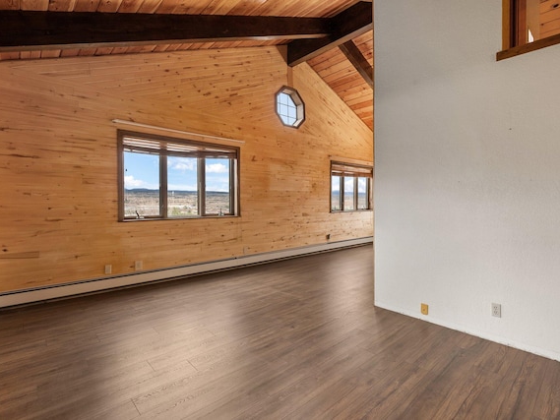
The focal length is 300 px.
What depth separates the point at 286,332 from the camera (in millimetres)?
2758

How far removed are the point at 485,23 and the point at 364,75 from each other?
417cm

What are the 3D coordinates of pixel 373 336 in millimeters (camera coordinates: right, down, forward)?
(837, 1132, 2634)

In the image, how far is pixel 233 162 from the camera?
5.54 metres

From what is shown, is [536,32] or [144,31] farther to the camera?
[144,31]

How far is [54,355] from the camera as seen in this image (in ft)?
8.02

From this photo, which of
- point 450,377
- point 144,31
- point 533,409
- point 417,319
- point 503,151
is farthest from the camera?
point 144,31

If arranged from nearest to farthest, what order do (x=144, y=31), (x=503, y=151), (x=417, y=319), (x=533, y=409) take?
(x=533, y=409) < (x=503, y=151) < (x=417, y=319) < (x=144, y=31)

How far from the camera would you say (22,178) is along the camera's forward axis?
140 inches

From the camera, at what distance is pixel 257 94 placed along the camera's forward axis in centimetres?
571

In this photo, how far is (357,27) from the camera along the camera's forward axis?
491cm

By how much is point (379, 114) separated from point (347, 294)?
225cm

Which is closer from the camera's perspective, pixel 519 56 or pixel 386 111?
pixel 519 56

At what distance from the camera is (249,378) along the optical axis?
81.3 inches

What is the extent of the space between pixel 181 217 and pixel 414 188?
3.53 m

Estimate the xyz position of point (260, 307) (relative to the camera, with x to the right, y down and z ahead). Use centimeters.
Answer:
(-22, 111, 344)

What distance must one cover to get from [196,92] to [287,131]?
204cm

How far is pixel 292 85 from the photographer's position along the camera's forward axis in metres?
6.36

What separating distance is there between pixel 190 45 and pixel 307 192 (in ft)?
11.6

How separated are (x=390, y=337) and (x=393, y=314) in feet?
1.87

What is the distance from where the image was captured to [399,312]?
3.15 m

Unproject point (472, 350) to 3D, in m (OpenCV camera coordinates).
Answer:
(1.57, 1.14, 2.36)

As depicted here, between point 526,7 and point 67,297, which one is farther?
point 67,297
